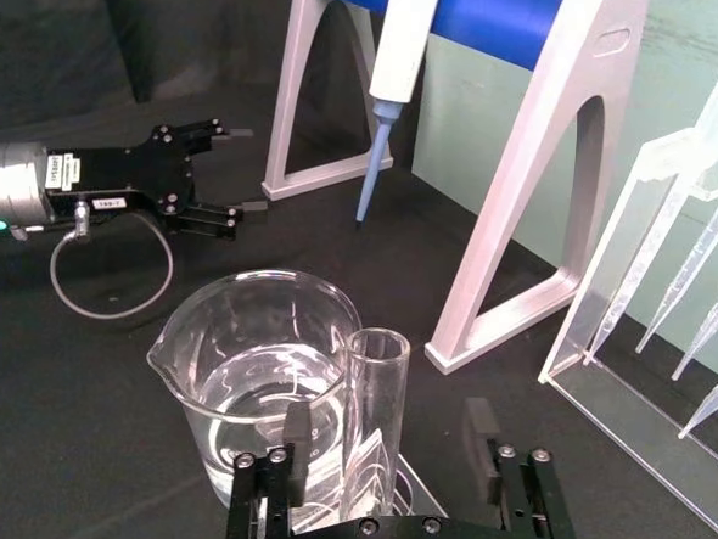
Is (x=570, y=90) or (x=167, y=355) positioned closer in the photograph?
(x=167, y=355)

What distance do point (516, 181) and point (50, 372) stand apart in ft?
1.142

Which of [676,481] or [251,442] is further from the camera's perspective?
[676,481]

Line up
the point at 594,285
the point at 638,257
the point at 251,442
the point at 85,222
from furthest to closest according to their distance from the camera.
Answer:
the point at 85,222 → the point at 594,285 → the point at 638,257 → the point at 251,442

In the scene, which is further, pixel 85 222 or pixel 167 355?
pixel 85 222

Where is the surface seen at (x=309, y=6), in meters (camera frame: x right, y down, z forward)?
(-0.045, -0.238, 0.428)

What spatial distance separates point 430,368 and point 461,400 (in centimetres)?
3.5

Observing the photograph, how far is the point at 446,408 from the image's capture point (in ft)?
1.115

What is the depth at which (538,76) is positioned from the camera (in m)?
0.251

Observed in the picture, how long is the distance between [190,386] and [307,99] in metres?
0.701

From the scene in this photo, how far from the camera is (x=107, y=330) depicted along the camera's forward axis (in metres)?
0.378

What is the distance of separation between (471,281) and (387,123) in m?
0.127

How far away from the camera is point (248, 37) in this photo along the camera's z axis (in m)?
0.748

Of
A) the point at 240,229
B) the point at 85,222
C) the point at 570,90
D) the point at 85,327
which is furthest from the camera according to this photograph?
the point at 240,229

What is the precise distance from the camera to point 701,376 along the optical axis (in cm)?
36.6

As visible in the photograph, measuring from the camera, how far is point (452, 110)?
884 millimetres

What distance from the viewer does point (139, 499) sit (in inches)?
11.05

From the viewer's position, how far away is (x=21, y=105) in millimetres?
641

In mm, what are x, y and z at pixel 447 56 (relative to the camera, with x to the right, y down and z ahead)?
(155, -375, 838)

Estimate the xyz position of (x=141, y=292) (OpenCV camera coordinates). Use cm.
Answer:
(-18.8, 2.0, 41.1)

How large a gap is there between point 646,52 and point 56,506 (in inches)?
29.08

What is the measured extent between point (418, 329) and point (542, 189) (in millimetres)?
503

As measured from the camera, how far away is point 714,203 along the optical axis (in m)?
0.597
